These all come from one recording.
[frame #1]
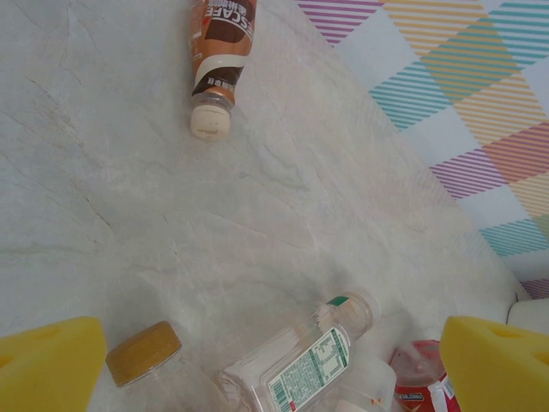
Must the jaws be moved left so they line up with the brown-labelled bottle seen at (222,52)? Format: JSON {"result": true}
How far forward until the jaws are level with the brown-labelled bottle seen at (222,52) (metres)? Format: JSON {"result_m": 0.239}
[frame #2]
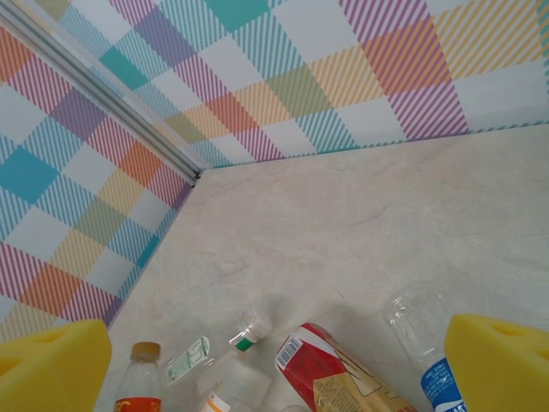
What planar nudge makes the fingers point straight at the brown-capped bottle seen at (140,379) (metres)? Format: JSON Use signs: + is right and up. {"right_m": -0.178, "up_m": -0.334}
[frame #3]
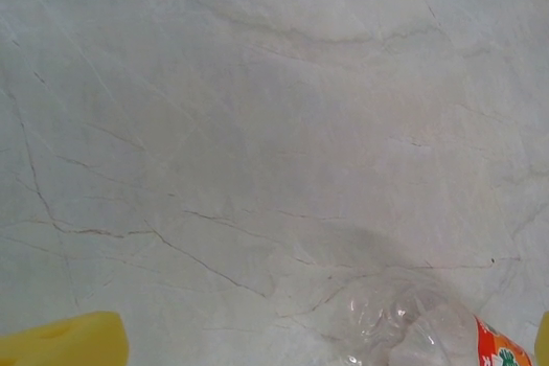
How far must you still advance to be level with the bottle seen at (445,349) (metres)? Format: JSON {"result_m": 0.061}
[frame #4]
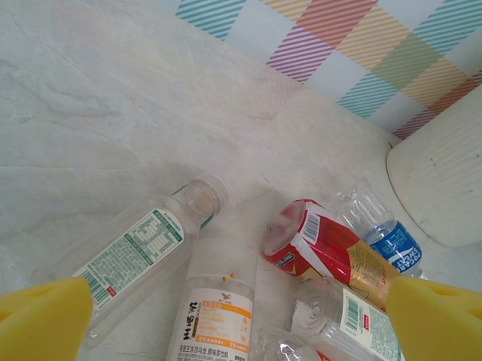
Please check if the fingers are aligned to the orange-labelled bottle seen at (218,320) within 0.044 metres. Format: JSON {"result": false}
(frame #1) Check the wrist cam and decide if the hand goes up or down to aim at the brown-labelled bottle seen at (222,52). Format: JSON {"result": "up"}
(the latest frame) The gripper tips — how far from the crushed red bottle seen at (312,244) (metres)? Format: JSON {"result_m": 0.192}
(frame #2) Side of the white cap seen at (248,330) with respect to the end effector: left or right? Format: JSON {"result": "left"}
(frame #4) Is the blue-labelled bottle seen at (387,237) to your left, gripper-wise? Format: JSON {"result": false}
